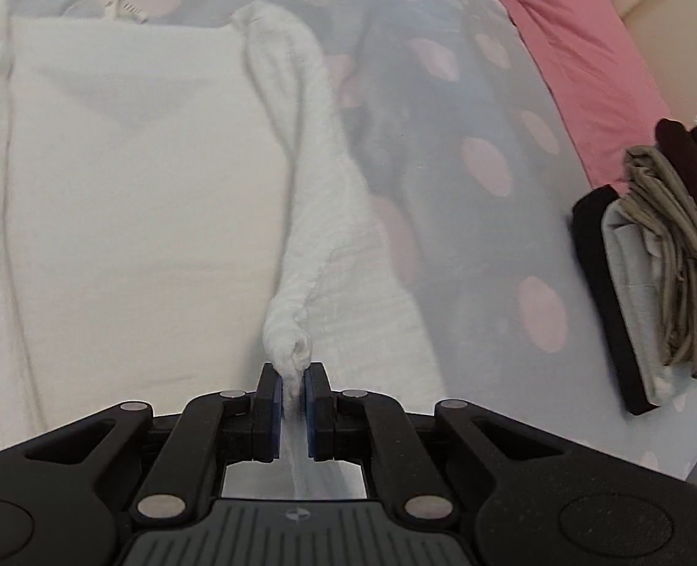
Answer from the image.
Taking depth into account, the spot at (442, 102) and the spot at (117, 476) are 43.3 cm apart.
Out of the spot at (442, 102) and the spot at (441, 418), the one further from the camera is the spot at (442, 102).
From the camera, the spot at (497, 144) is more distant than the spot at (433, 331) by 15.4 cm.
